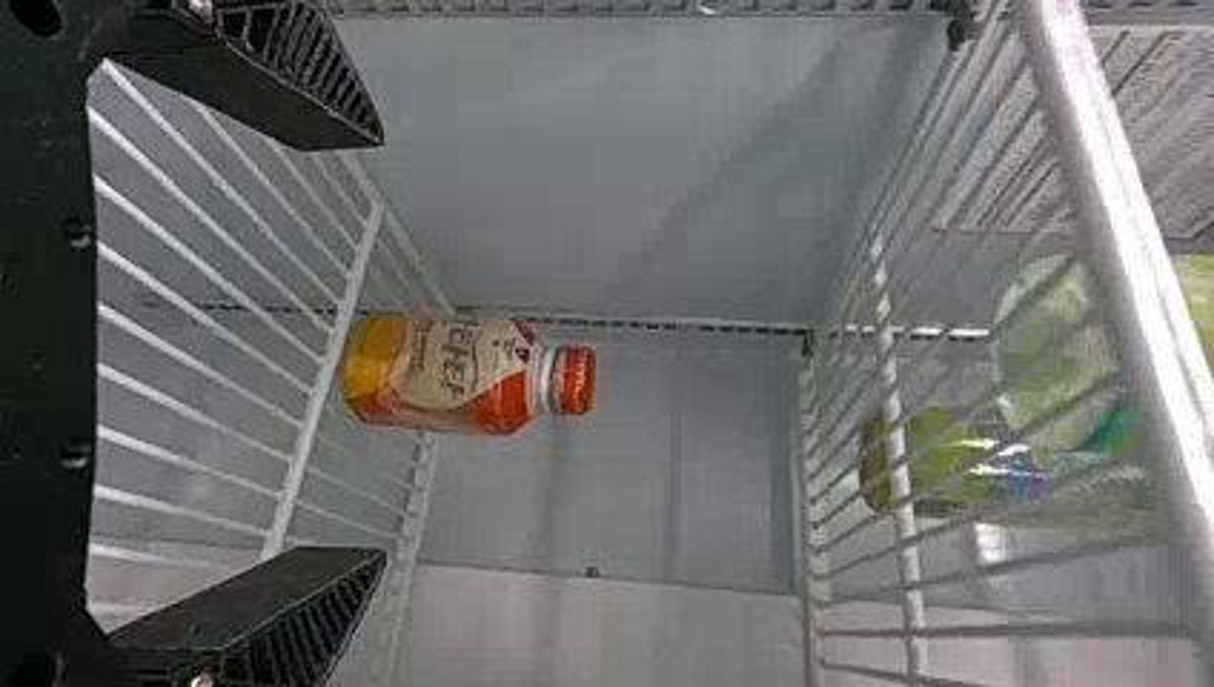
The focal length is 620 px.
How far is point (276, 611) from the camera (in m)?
0.120
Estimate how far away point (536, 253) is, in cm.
41.2
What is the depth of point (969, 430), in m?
0.293
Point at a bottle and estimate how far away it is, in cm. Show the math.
Pixel: (445, 376)
Opposite edges: (344, 370), (593, 383)
Apparent span = sqrt((593 - 344)**2 + (383 - 370)**2) = 249 px
Real span ~ 12.8 cm
Distance = focal length * real span / apparent span = 620 * 12.8 / 249 = 31.9 cm
